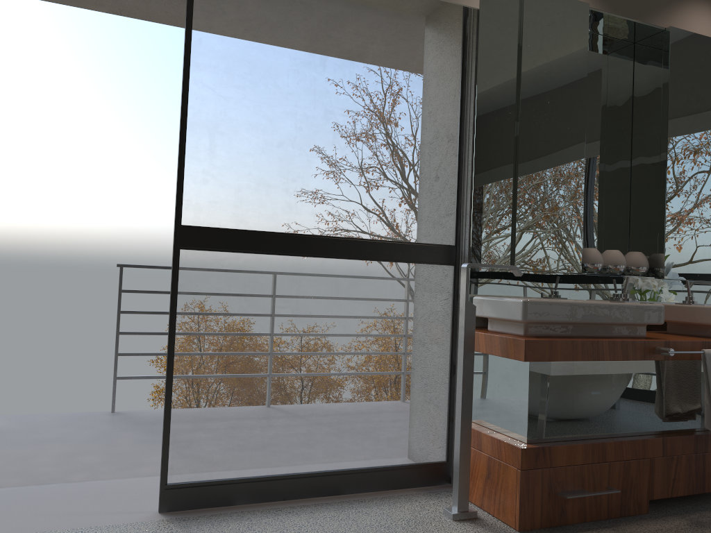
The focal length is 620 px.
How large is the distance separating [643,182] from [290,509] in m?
2.47

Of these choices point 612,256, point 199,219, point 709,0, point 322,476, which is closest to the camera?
point 322,476

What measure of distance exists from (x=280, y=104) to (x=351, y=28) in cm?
356

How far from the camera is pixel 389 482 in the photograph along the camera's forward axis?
2664 mm

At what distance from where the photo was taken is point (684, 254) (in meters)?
3.24

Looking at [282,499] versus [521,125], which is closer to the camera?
[282,499]

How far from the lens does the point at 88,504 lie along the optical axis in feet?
7.72

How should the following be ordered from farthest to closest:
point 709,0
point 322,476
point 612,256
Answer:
point 709,0 → point 612,256 → point 322,476

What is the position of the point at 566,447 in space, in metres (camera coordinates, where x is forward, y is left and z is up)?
(2.36, -0.81, -0.72)

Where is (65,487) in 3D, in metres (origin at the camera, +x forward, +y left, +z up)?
(2.52, 1.19, -0.93)

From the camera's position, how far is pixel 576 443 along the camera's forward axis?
239cm

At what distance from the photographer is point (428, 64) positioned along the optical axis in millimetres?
7303

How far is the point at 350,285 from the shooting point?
15.3 feet

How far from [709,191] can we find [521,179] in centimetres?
124

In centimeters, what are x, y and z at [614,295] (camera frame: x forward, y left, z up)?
(307, -129, -18)

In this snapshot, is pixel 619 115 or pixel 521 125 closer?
pixel 521 125

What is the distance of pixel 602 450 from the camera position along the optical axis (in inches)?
95.5

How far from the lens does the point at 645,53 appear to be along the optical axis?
3.38 m

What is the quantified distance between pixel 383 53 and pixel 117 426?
5.88 meters

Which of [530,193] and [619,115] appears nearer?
[530,193]

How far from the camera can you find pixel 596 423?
8.13 feet

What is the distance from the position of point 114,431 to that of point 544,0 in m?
3.18

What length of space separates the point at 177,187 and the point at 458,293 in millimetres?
1315
